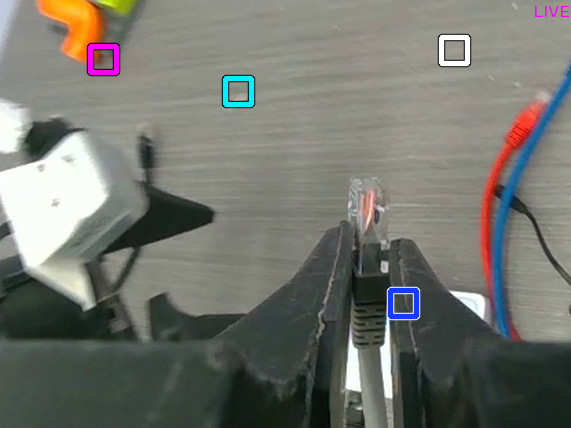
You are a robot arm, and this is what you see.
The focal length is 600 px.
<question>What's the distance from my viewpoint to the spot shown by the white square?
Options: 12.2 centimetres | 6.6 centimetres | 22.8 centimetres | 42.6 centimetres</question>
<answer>42.6 centimetres</answer>
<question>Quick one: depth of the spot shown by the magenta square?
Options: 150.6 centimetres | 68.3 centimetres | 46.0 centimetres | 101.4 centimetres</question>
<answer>68.3 centimetres</answer>
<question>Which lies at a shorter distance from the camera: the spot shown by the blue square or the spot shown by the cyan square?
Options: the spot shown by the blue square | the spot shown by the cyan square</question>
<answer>the spot shown by the blue square</answer>
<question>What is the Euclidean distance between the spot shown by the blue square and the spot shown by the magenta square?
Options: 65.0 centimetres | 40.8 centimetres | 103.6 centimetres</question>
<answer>65.0 centimetres</answer>
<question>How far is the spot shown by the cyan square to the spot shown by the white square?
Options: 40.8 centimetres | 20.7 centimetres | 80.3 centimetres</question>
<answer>20.7 centimetres</answer>
